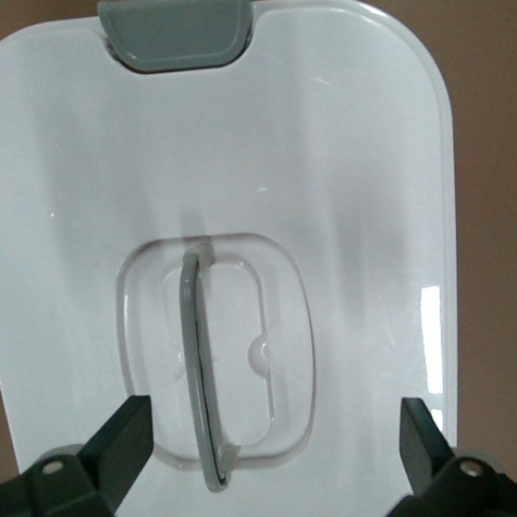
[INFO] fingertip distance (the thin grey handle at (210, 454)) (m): 0.05
